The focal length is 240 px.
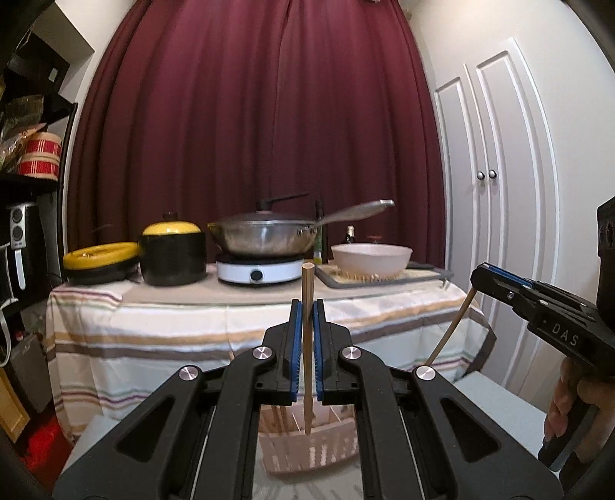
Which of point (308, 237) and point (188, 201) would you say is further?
point (188, 201)

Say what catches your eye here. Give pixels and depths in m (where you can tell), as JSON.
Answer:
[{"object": "white bowl", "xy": [371, 259], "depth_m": 0.568}, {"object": "wooden chopstick", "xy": [307, 346]}, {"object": "striped cloth", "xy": [191, 330], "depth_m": 0.427}, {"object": "pale slotted utensil basket", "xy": [307, 446], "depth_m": 0.255}, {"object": "white hob", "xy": [234, 272], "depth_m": 0.561}]

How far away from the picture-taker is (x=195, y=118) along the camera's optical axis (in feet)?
2.76

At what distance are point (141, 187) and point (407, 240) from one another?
1.18 metres

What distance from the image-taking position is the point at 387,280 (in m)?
0.60

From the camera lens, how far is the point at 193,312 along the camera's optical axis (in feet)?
1.53

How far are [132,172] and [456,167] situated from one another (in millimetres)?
1492

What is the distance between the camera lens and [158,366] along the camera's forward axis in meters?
0.40

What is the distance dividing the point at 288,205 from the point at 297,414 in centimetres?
77.7

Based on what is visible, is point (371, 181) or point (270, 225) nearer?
point (270, 225)

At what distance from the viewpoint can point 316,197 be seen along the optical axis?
3.214ft

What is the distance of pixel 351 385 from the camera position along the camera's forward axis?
6.8 centimetres

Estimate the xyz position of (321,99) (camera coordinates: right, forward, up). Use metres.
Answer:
(0.061, 0.913, 0.671)

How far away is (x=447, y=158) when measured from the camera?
3.280 feet

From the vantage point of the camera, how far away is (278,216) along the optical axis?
575 mm

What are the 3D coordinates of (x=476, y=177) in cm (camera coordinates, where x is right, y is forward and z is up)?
(75.2, 82.7, 31.8)

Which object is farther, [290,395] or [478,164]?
[478,164]

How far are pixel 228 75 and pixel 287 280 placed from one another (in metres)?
0.91
